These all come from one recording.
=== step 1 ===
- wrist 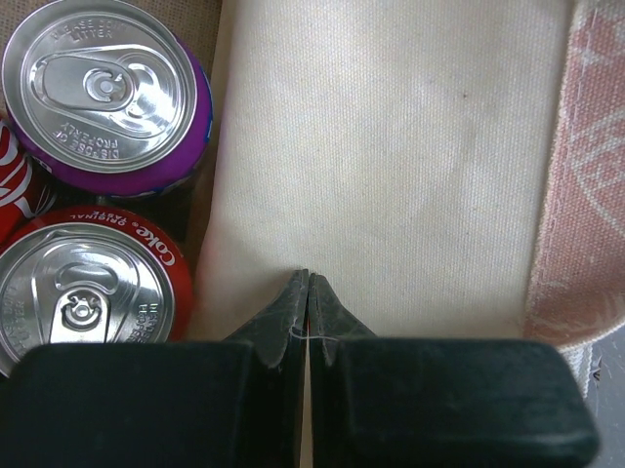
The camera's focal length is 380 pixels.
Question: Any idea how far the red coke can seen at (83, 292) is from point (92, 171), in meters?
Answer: 0.037 metres

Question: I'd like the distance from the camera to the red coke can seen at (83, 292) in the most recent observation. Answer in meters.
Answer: 0.115 metres

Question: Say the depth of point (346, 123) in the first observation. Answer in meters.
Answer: 0.139 metres

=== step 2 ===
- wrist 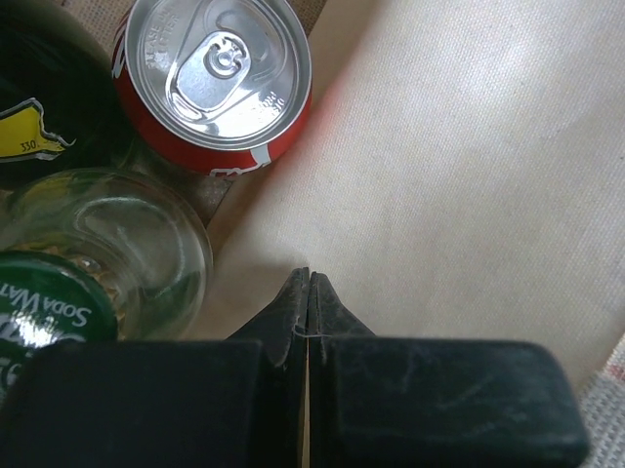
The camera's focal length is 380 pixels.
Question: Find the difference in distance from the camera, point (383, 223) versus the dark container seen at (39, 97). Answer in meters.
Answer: 0.053 metres

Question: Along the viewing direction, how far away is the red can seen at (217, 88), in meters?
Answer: 0.107 metres

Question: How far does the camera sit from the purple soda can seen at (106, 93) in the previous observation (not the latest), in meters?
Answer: 0.116 metres

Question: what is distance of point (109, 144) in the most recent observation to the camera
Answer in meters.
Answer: 0.129 metres

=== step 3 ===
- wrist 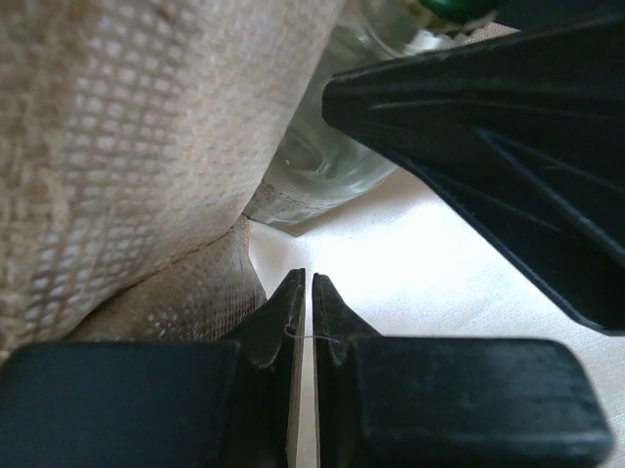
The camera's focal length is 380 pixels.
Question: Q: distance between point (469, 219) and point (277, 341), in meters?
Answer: 0.050 metres

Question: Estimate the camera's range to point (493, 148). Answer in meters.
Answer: 0.069 metres

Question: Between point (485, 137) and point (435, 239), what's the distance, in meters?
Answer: 0.142 metres

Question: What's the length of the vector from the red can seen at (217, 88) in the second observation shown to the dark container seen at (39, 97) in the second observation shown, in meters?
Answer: 0.045 metres

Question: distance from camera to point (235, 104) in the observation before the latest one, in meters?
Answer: 0.109 metres

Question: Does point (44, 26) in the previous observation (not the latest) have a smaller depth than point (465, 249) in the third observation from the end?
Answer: yep

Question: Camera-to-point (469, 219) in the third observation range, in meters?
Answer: 0.086 metres

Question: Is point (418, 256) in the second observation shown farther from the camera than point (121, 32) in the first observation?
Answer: yep

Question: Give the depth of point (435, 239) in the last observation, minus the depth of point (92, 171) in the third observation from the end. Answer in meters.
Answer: 0.088 metres

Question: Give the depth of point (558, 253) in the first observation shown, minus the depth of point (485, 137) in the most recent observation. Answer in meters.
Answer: 0.069 metres

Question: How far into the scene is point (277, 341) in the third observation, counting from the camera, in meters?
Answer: 0.079 metres

